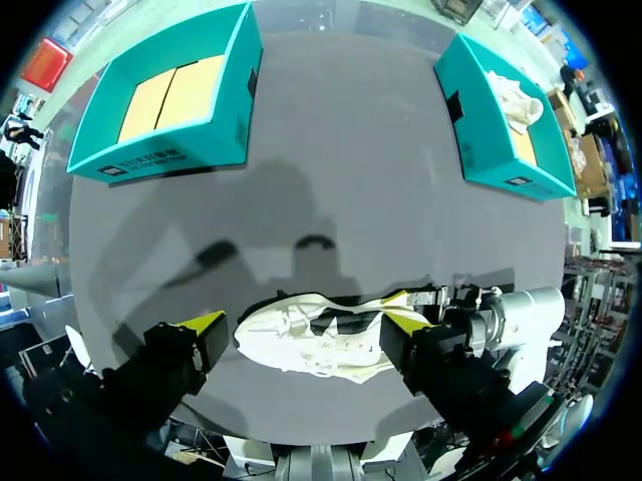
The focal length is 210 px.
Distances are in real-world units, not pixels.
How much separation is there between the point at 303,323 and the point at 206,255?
0.19 m

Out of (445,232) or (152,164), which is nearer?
(152,164)

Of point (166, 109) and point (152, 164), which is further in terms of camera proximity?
point (166, 109)

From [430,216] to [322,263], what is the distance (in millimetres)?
201

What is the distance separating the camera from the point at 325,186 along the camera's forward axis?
12.54 inches

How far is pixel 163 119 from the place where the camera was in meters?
0.30

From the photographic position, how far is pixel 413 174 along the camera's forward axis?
32.0 centimetres

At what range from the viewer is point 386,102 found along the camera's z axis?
31.6 centimetres

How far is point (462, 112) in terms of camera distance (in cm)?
27.6

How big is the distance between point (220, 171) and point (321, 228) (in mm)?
192

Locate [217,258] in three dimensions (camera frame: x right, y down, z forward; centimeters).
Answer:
(-15.5, 2.9, 31.8)

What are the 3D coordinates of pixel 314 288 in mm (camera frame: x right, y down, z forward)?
(2, 74, 322)

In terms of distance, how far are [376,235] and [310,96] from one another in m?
0.27

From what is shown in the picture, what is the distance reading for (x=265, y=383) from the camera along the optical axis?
32.3cm

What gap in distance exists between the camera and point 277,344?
254 mm

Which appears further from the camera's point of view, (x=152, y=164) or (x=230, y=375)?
(x=230, y=375)

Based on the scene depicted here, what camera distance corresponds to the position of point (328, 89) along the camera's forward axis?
31.4 centimetres
